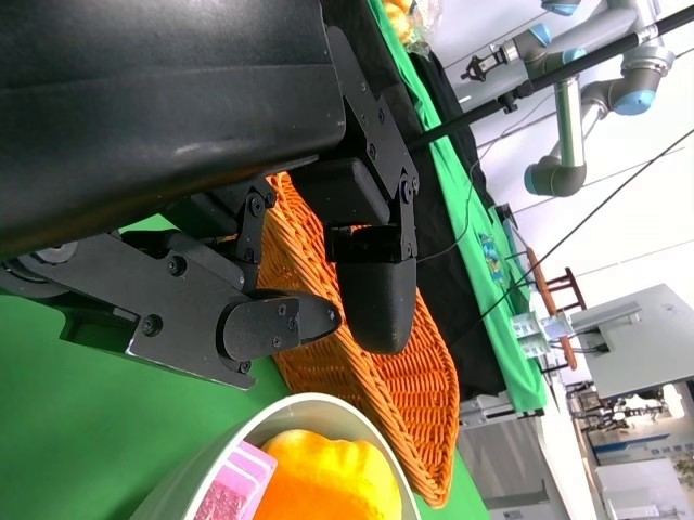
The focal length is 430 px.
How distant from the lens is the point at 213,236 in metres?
0.135

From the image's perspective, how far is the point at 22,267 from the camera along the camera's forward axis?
0.071 m

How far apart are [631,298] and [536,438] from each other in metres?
0.722

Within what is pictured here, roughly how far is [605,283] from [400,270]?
213.4cm

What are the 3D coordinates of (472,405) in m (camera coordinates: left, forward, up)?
(-0.284, 1.026, -0.351)

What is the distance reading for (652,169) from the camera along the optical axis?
1737 millimetres

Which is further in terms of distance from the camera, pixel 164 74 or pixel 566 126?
pixel 566 126

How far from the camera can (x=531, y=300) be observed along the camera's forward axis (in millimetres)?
1390

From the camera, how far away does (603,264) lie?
191.5cm

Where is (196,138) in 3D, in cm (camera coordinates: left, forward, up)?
(2.6, 6.9, 2.0)

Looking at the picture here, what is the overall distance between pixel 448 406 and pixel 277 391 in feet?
0.629

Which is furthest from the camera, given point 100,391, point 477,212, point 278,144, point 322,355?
point 477,212

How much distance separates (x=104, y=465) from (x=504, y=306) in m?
0.906

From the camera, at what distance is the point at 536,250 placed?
202.6 cm

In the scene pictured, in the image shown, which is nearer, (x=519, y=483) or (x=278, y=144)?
(x=278, y=144)

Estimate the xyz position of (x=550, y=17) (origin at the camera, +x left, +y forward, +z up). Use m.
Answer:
(-0.688, 1.481, 0.855)

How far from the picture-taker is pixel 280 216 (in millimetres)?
283

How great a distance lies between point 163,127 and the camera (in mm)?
64

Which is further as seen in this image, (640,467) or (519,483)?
(640,467)

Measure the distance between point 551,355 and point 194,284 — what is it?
3.770ft

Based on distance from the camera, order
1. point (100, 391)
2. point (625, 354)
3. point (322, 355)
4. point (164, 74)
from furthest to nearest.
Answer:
1. point (625, 354)
2. point (322, 355)
3. point (100, 391)
4. point (164, 74)

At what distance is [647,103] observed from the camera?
143.4 cm

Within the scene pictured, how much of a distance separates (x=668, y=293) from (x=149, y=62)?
1765 mm
